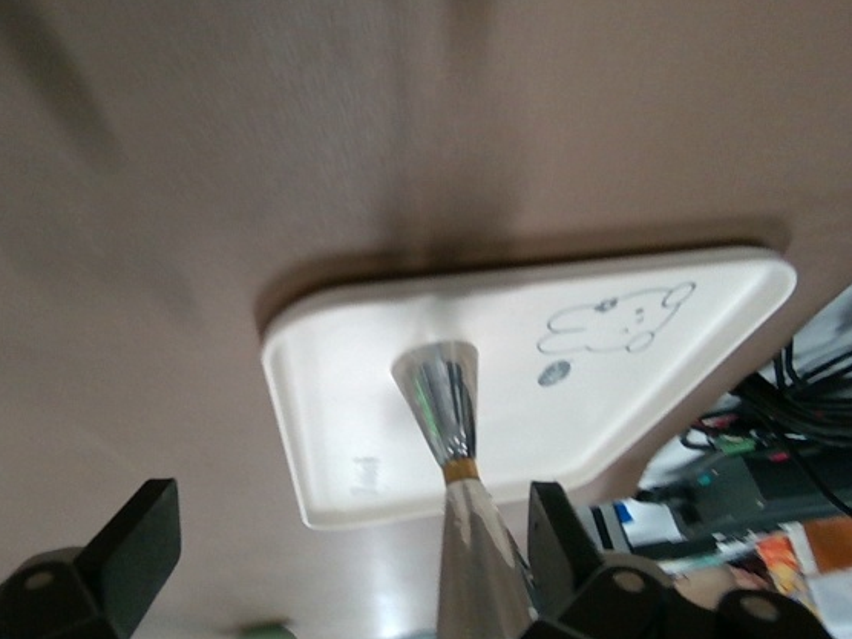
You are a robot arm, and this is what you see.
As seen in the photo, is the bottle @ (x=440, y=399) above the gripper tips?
yes

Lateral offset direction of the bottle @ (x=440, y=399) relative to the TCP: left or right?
right

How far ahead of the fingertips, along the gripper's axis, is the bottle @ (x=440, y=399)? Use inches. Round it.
4

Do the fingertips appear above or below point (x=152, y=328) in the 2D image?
below

